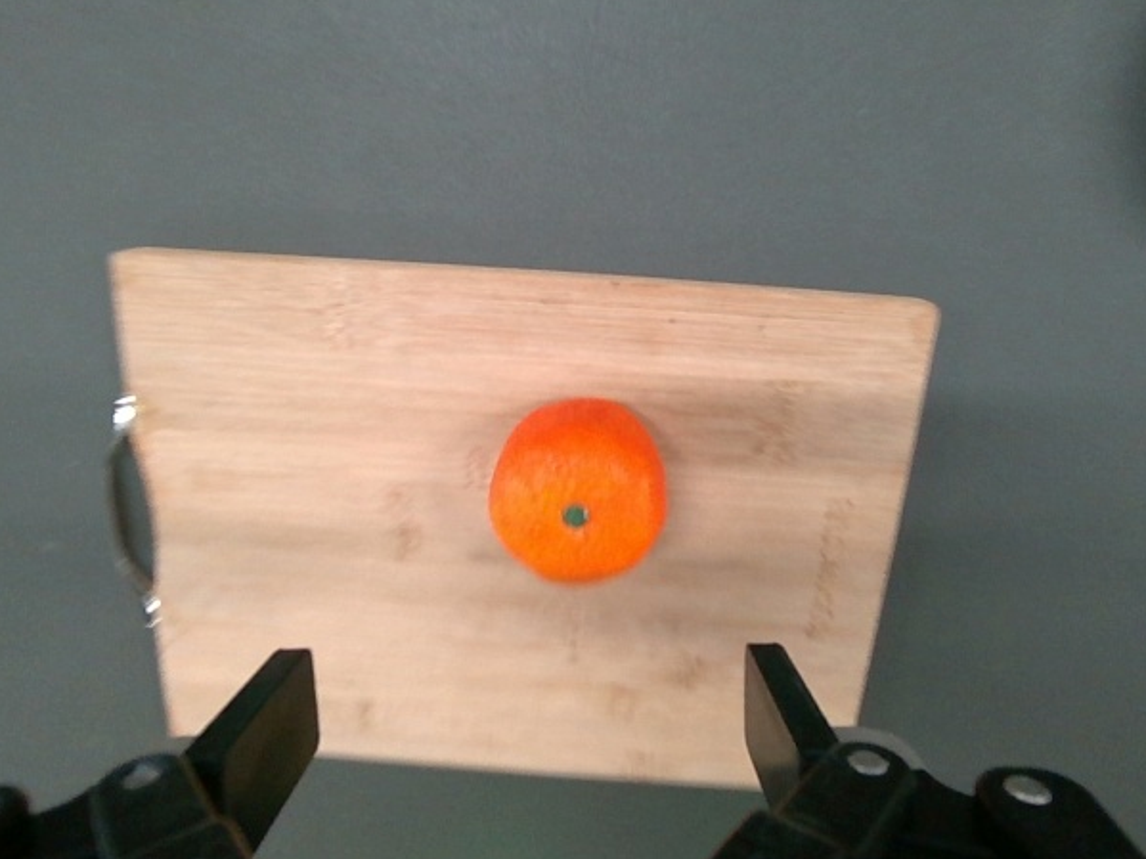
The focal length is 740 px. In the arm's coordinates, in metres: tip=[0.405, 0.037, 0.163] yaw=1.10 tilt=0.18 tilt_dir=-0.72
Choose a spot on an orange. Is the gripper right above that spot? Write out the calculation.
Orange: at (580, 483)
Spot straight below the gripper: (561, 524)
Error right in the picture ≈ 0.006 m
Error up in the picture ≈ 0.014 m
Picture right, in the arm's axes = (cos(yaw), sin(yaw)) = (cos(1.10), sin(1.10)) = (0.454, 0.891)
Picture up, in the arm's axes = (-sin(yaw), cos(yaw)) = (-0.891, 0.454)
Move = error right * picture right + error up * picture up = 0.006 * (0.454, 0.891) + 0.014 * (-0.891, 0.454) = (-0.010, 0.012) m
Target = tip + move = (0.405, 0.037) + (-0.010, 0.012) = (0.395, 0.049) m
Length of the move = sqrt((-0.010)^2 + 0.012^2) = 0.016 m
Lined up (within 0.02 m)? 0.016 < 0.02, so yes
